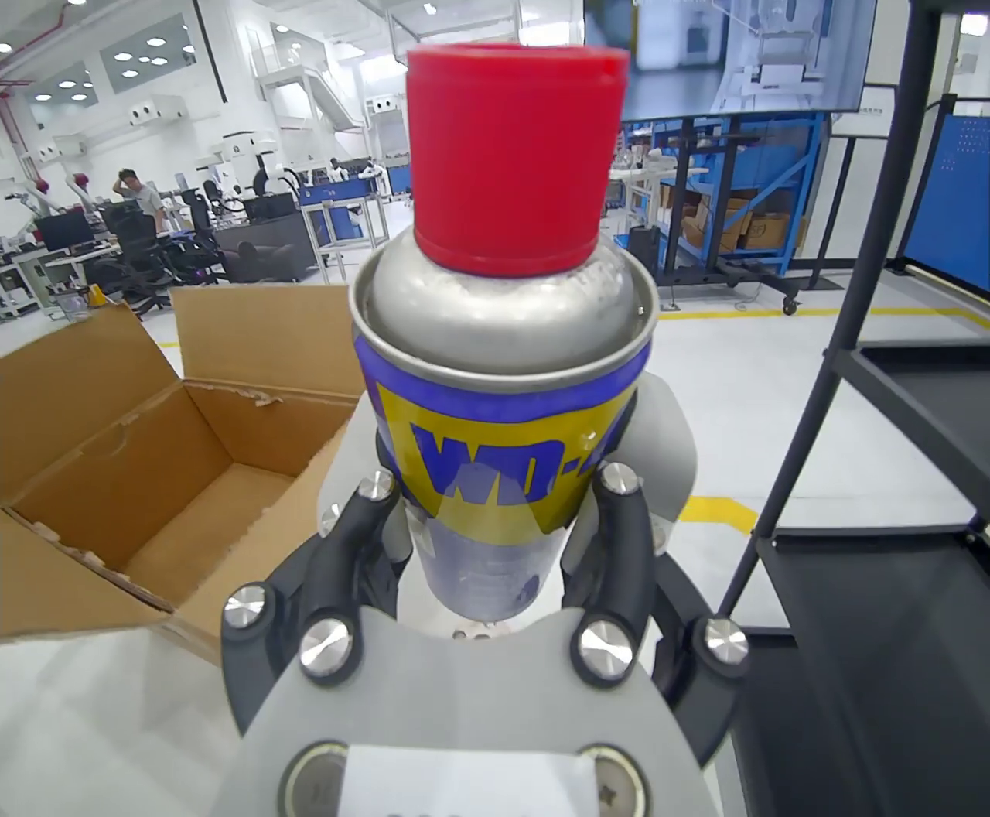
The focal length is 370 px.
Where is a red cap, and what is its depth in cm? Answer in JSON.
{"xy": [510, 155], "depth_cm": 5.1}
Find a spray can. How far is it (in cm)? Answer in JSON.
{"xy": [496, 373], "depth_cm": 6.3}
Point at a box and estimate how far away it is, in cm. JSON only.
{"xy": [153, 478], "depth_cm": 47.4}
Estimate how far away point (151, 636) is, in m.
0.376
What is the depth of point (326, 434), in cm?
43.7
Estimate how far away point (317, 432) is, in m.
0.441
